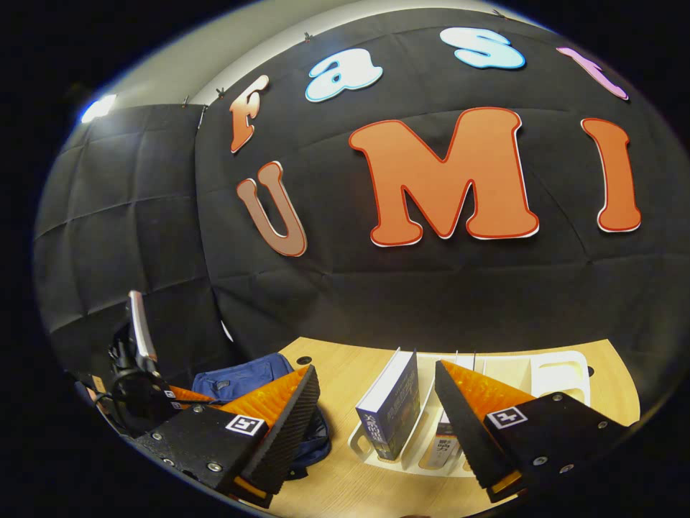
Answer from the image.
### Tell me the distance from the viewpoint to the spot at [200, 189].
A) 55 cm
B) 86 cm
B) 86 cm

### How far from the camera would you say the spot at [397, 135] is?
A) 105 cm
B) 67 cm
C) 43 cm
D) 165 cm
C) 43 cm

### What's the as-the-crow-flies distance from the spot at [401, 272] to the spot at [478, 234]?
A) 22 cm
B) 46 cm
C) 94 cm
A) 22 cm

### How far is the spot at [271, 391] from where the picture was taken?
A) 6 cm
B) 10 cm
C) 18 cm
B) 10 cm

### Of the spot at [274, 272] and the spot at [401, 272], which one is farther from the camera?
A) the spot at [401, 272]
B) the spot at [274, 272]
B) the spot at [274, 272]

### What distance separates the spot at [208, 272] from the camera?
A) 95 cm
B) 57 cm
A) 95 cm

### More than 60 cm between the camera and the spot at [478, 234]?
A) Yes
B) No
B) No

